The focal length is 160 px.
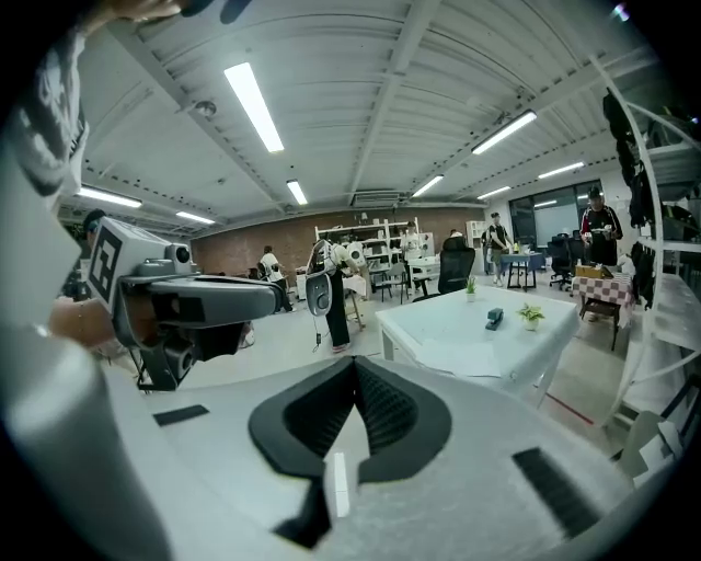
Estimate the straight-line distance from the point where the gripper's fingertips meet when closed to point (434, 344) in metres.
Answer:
0.474

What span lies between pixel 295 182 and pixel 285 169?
0.467 meters

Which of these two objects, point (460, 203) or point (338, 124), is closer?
point (338, 124)

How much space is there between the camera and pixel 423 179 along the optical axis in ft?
12.772

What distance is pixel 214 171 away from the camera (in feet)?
6.896

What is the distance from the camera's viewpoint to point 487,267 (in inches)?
173.11

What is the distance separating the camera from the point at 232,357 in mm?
1784

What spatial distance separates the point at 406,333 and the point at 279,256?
4.760 m

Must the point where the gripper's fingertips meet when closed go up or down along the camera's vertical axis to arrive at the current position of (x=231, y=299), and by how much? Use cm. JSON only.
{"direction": "up", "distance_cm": 3.5}

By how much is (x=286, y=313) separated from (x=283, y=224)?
107.54 inches

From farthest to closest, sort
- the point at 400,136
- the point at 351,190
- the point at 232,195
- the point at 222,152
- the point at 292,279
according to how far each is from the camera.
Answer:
the point at 292,279, the point at 351,190, the point at 232,195, the point at 400,136, the point at 222,152

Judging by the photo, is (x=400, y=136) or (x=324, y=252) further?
(x=400, y=136)

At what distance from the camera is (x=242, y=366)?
5.292 feet

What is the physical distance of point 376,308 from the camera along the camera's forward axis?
3199mm

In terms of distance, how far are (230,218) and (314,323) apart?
4489 mm

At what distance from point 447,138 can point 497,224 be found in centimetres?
223.9

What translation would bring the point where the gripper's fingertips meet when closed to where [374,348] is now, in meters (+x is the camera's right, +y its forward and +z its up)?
(0.272, 1.766, -0.847)

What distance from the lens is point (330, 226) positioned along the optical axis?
4770 mm

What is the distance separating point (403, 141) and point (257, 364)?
3989 mm

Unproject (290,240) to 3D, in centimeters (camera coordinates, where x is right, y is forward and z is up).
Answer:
(-181.6, 465.9, 100.6)

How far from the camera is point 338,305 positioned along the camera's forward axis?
1938mm

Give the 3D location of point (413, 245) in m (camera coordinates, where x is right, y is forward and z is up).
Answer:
(1.468, 3.768, 0.680)

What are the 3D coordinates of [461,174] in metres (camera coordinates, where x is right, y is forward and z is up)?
(2.913, 3.505, 2.651)

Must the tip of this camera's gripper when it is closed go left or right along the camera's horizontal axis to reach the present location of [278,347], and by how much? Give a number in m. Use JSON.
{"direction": "left", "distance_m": 1.001}

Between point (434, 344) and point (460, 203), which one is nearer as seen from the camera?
point (434, 344)

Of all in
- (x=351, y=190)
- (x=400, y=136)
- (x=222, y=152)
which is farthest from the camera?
(x=351, y=190)

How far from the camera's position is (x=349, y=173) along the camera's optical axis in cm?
334.1
